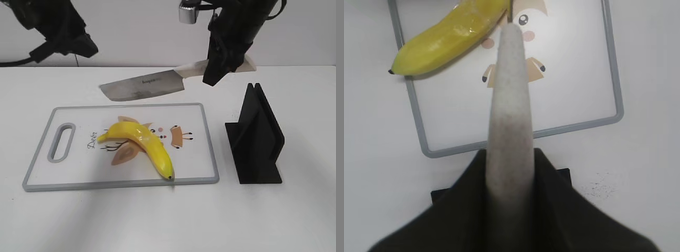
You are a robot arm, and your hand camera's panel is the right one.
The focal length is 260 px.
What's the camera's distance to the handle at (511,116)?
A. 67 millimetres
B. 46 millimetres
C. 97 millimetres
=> C
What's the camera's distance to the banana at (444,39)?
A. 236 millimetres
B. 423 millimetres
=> A
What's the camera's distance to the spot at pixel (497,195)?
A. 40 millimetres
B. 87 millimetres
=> B
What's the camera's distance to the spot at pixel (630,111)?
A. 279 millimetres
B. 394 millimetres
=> A
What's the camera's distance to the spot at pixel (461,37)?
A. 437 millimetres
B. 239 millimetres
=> B
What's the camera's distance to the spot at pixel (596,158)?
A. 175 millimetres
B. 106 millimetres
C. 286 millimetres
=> C
